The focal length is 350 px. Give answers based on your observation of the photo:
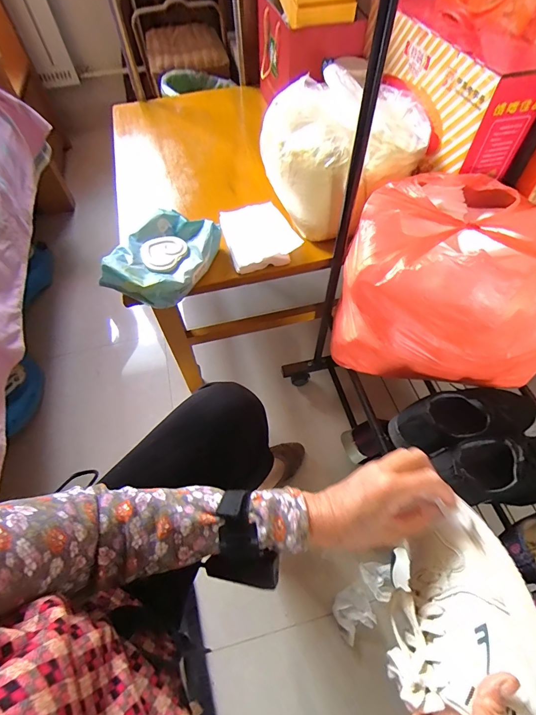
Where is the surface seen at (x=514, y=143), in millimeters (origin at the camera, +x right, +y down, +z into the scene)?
(390, -336, 562)

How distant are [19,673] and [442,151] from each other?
0.79 meters

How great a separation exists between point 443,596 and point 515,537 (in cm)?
25.9

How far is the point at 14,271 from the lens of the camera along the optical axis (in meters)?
0.87

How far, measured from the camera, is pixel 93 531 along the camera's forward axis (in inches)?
11.50

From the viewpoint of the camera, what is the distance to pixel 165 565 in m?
0.32

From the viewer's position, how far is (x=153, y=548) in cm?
30.5

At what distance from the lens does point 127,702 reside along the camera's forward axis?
22.8cm

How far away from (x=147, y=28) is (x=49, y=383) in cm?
125.1

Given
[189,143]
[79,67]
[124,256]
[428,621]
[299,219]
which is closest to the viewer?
[428,621]

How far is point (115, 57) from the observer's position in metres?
1.49

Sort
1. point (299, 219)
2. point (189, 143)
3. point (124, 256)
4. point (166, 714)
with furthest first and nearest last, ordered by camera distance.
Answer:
point (189, 143) > point (299, 219) > point (124, 256) > point (166, 714)

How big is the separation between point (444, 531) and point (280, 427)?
682mm

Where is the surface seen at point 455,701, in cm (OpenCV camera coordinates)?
(13.7, 25.1, 24.9)

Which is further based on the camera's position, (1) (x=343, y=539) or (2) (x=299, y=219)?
(2) (x=299, y=219)

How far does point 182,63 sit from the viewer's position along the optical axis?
1186 millimetres

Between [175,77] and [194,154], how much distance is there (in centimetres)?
44.4

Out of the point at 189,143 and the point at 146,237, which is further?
the point at 189,143

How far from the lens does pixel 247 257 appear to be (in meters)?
0.73

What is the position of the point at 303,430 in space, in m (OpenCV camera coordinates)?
(0.097, 0.200, 0.959)

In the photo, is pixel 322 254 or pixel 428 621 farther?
pixel 322 254

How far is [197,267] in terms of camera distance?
1.963 ft

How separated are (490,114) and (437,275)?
10.69 inches
